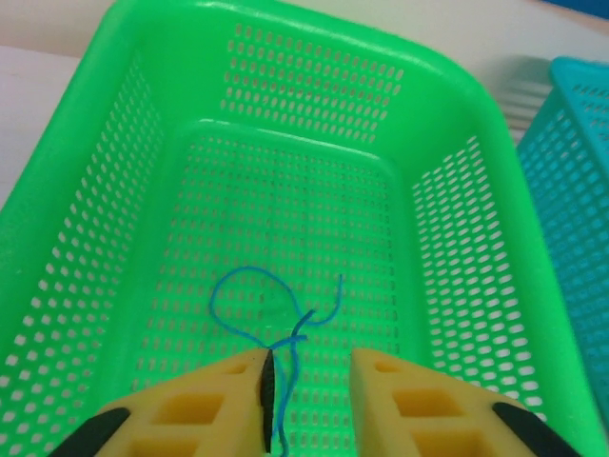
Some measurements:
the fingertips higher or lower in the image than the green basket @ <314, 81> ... Lower.
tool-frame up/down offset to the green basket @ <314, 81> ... Up: 1.9 inches.
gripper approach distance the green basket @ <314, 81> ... 9.3 inches.
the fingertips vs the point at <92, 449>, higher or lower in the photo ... Higher.
